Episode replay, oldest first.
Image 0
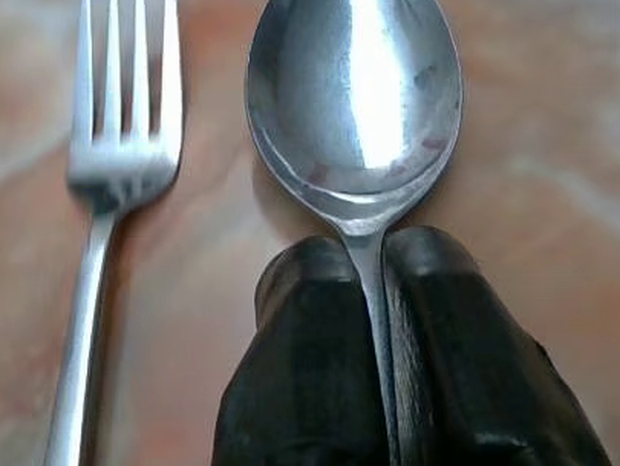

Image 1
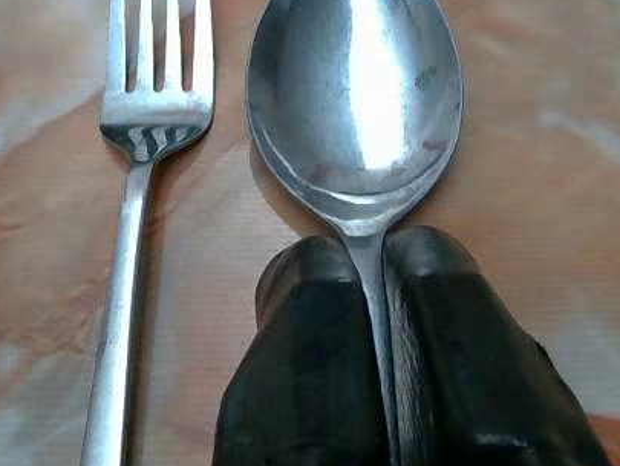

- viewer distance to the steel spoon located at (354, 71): 12.8 cm
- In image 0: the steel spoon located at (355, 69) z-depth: 12.2 cm
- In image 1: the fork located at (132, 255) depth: 10.6 cm
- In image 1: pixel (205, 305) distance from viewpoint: 10.5 cm
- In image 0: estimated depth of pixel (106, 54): 13.8 cm
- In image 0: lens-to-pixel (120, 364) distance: 10.4 cm
